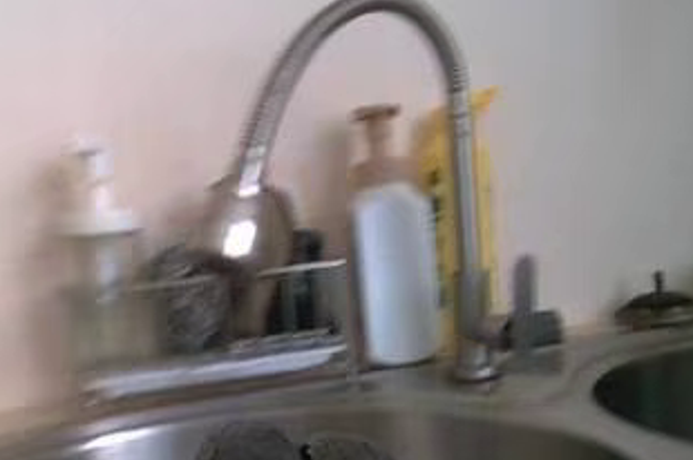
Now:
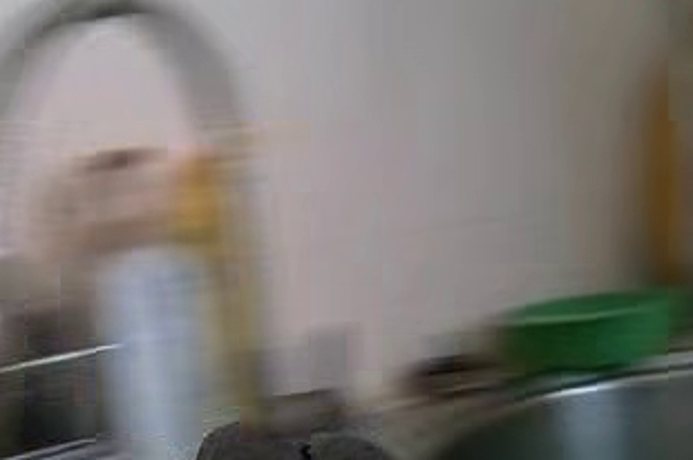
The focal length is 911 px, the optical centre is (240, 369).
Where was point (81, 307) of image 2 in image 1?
[345, 227]
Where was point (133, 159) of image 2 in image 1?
[386, 115]
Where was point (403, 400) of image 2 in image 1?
[608, 328]
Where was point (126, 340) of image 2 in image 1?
[366, 257]
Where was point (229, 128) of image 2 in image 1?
[470, 87]
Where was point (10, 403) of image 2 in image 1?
[275, 296]
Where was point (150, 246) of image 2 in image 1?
[392, 184]
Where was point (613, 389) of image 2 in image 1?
out of view
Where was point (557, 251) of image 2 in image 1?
out of view
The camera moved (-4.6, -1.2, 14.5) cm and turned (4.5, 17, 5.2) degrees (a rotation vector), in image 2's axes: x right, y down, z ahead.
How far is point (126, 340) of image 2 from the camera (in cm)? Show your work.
In image 1: (366, 257)
Lens distortion: small
Corrected for the turn = (366, 257) rotated by (-4.5, -17, -5.2) degrees = (87, 331)
Parallax in x = 87 - 126 = -39 px
Pixels from centre = 87 - 240 = -153 px
Depth = (focal length * move right - pixels from centre * move ahead) / parallax = (911 * (-4.6) - (-153) * 14.5) / (-39) = (-4190.6 - (-2218.5)) / (-39) = -1972.1 / (-39) = 50.6 cm
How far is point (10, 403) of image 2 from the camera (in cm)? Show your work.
In image 1: (275, 296)
Lens distortion: small
Corrected for the turn = (275, 296) rotated by (-4.5, -17, -5.2) degrees = (-4, 377)
Parallax in y = 377 - 403 = -26 px
Pixels from centre = 377 - 369 = 8 px
Depth = (focal length * move down - pixels from centre * move ahead) / parallax = (911 * (-1.2) - 8 * 14.5) / (-26) = (-1093.2 - 116) / (-26) = -1209.2 / (-26) = 46.5 cm
